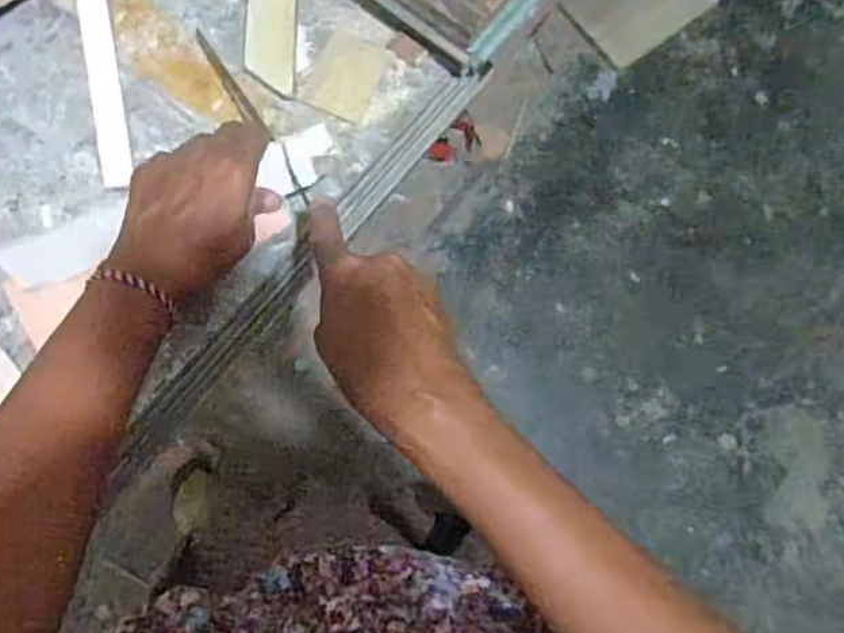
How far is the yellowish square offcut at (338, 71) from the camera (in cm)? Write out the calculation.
Edge pixels: (361, 38), (326, 114)
Actual span ≈ 5.7 cm
Span in the image = sqrt((361 - 326)^2 + (114 - 38)^2) = 84 px
Focal length ≈ 760 px
Distance = focal length * actual span / span in the image = 760 * 5.7 / 84 = 51.6 cm
